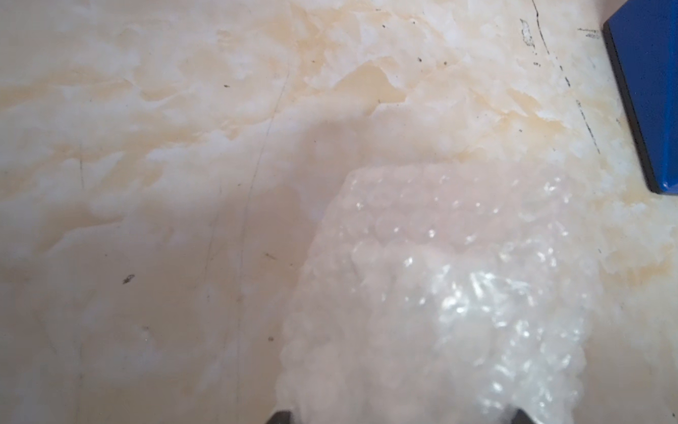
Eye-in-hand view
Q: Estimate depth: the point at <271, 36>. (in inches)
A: 7.4 inches
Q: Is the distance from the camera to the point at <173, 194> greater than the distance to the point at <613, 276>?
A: Nope
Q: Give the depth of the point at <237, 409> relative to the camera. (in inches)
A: 5.2 inches
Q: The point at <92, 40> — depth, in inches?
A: 6.6 inches
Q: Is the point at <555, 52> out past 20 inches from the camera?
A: Nope
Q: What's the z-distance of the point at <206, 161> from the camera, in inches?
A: 6.3 inches
